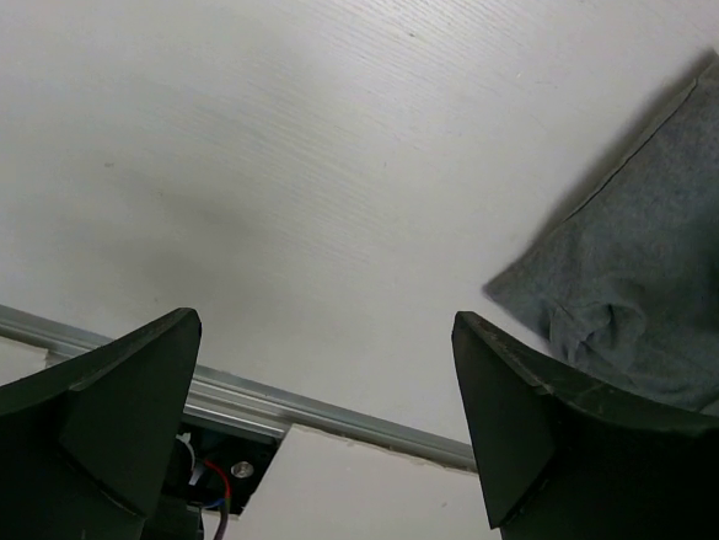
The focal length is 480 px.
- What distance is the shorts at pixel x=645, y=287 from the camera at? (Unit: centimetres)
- 38.1 cm
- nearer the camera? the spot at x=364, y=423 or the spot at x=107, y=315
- the spot at x=107, y=315
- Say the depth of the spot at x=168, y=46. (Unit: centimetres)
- 29.4 cm
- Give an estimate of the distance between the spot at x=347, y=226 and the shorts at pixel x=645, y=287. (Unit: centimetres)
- 23.7 cm
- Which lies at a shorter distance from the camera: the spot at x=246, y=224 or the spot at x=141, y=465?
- the spot at x=141, y=465
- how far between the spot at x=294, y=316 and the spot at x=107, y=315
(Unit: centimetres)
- 14.4 cm
